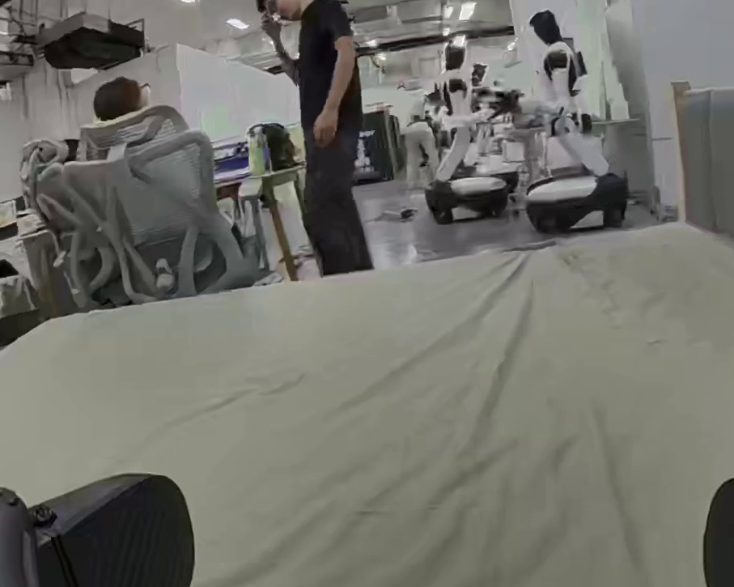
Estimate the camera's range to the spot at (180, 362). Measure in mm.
Approx. 864 mm.

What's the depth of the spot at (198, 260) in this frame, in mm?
Approx. 1519 mm.

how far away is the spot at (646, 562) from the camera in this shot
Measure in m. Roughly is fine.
Approx. 0.24 m.

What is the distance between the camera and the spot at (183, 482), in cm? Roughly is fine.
Approx. 49 cm.

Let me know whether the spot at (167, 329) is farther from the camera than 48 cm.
Yes.

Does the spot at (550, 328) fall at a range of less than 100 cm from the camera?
Yes.

